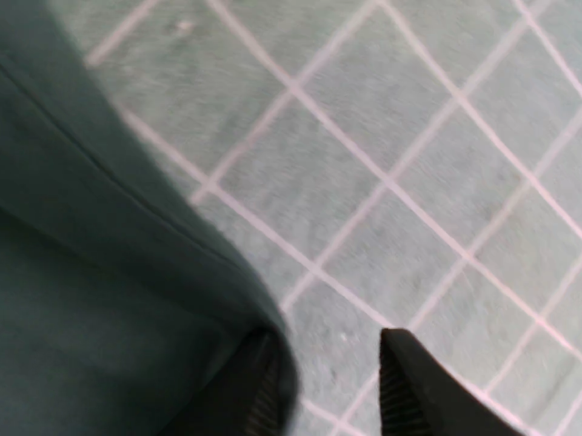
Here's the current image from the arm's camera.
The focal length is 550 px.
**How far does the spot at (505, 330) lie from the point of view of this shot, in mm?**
about 209 mm

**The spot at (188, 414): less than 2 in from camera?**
no

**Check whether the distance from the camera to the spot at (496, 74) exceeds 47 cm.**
no

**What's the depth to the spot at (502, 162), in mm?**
about 196 mm

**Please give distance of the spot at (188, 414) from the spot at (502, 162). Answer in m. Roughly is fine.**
about 0.15 m

